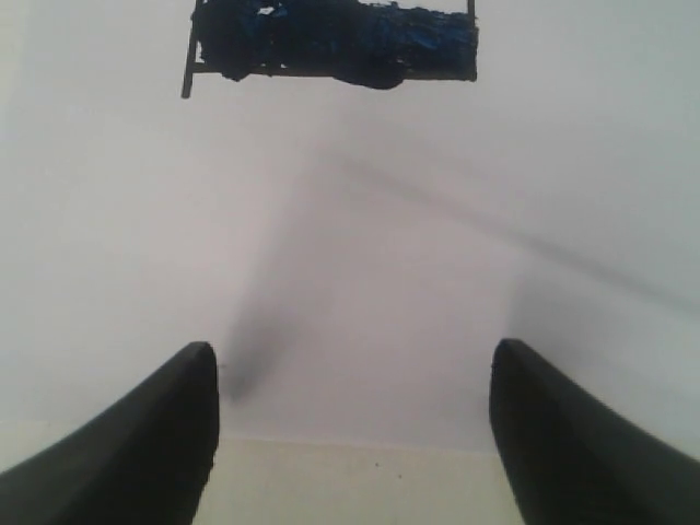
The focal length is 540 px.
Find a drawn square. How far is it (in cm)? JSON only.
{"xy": [334, 39], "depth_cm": 15.6}
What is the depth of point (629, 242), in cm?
13.5
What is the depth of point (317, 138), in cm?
14.9
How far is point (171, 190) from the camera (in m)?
0.148
